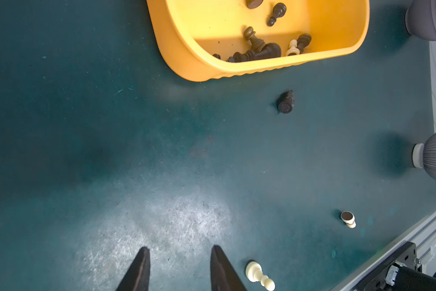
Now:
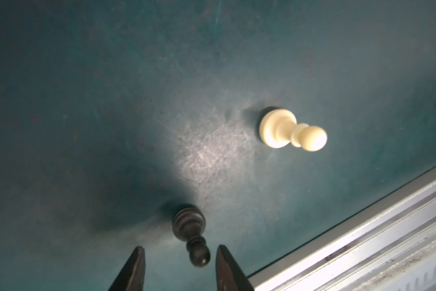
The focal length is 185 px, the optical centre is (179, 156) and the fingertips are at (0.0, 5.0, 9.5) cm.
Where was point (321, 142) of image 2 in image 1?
[272, 288]
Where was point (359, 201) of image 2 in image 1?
out of view
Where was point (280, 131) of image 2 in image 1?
[255, 275]
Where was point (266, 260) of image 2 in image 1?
out of view
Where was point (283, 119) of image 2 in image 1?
[257, 269]
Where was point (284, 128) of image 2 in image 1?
[257, 274]
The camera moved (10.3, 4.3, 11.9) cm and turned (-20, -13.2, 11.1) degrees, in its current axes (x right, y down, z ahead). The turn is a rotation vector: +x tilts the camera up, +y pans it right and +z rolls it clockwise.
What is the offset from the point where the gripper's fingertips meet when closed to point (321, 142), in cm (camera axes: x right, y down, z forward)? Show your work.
Same point in image 1: (272, 288)
Lens distortion: small, but non-square pixels can throw off triangulation
Depth by eye ≈ 8.3 cm
Right of the camera = (x - centre x) × depth / focal length = (321 - 179) × 8.3 / 185 = 6.4 cm
Down from the camera = (y - centre y) × depth / focal length = (142 - 156) × 8.3 / 185 = -0.6 cm
Offset = (right, down, depth) - fingertips = (6.4, -0.6, 8.3) - (0.0, 5.0, 9.5) = (6.4, -5.6, -1.2) cm
Between the fingers? no
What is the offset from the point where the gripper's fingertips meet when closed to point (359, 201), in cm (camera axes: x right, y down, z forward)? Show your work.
Same point in image 1: out of view, so can't triangulate
Depth by eye ≈ 14.0 cm
Right of the camera ≈ 13.7 cm
Down from the camera ≈ 3.2 cm
Offset = (right, down, depth) - fingertips = (13.7, 3.2, 14.0) - (0.0, 5.0, 9.5) = (13.7, -1.8, 4.5) cm
Between the fingers? no
